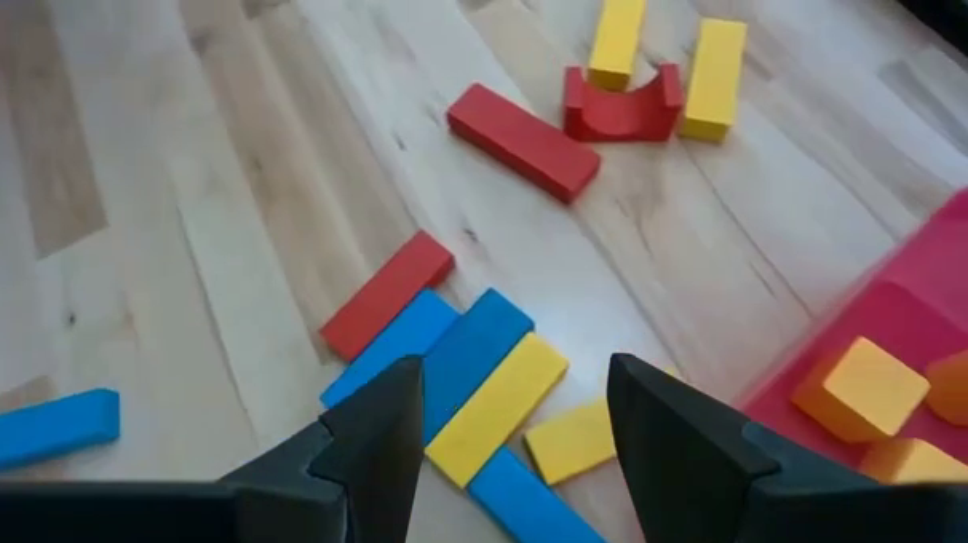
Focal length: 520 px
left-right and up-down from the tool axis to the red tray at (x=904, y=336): right: 19.8 centimetres, down: 5.0 centimetres
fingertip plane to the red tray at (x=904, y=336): 12.6 centimetres
